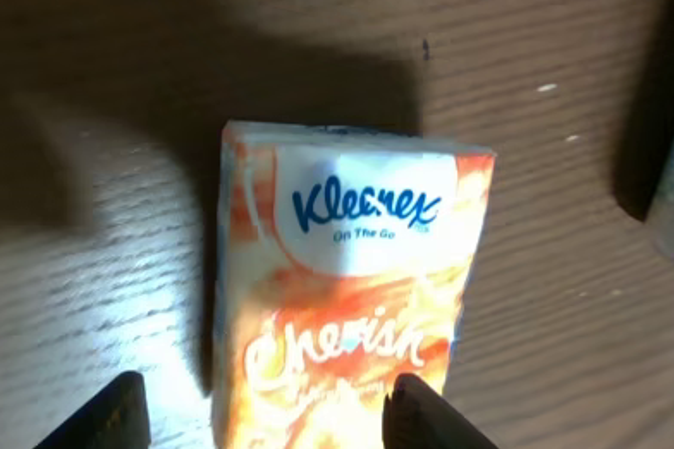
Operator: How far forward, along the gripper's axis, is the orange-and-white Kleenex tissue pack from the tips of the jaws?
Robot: about 18 mm
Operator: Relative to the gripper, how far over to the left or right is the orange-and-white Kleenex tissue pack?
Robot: 17 mm to the right
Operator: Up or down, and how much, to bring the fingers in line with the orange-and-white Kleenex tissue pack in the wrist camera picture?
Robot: 29 mm up
